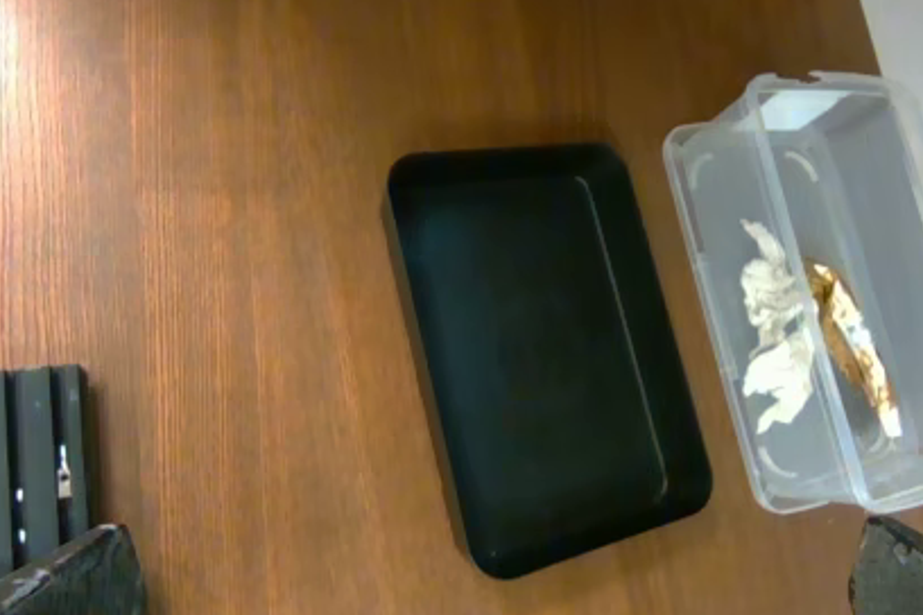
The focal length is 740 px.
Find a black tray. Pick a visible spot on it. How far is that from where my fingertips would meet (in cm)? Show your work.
Where the fingertips would meet: at (497, 562), depth: about 9.5 cm
Black tray: at (559, 401), depth: about 51.1 cm
Ahead = object depth - fingertip depth = 51.1 - 9.5 = 41.6 cm
Right of the fingertips: about 3.9 cm
Down from the fingertips: about 3.5 cm
Total distance = sqrt(ahead^2 + right^2 + down^2) = sqrt(41.6^2 + 3.9^2 + 3.5^2) = 41.9 cm
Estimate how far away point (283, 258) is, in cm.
45.8
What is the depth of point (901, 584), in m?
0.084
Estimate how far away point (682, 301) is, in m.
0.578
